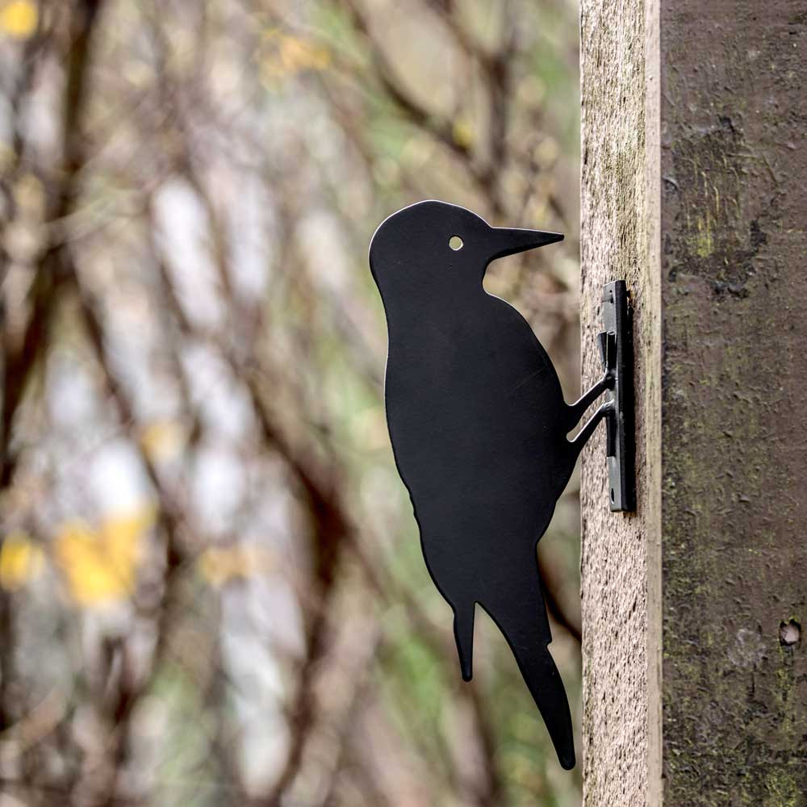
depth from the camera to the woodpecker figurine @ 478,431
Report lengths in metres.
That's 0.562 metres.
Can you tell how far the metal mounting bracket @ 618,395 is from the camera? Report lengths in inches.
Close to 21.9 inches.
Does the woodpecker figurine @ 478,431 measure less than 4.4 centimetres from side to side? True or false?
false
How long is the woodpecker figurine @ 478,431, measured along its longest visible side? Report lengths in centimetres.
It's about 23.6 centimetres long.
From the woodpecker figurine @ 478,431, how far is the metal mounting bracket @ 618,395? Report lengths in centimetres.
My estimate is 5.8 centimetres.
